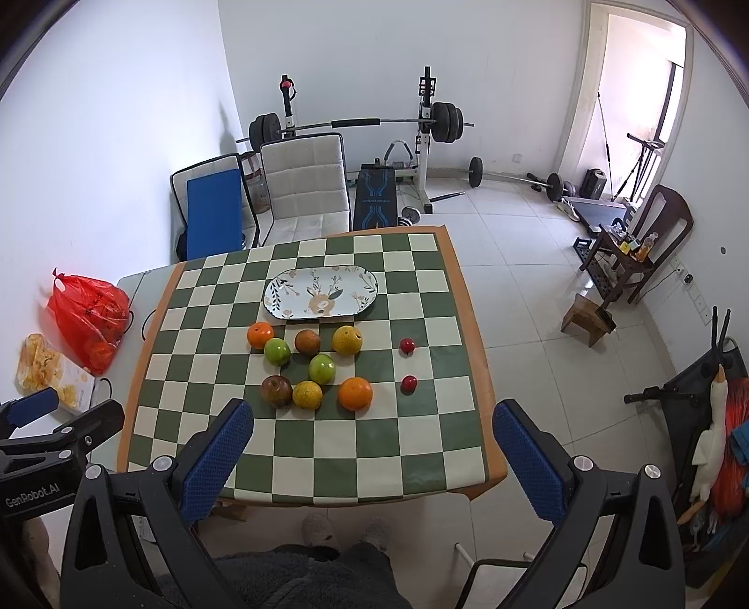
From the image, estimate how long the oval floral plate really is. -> about 28 cm
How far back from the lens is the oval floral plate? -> about 71 cm
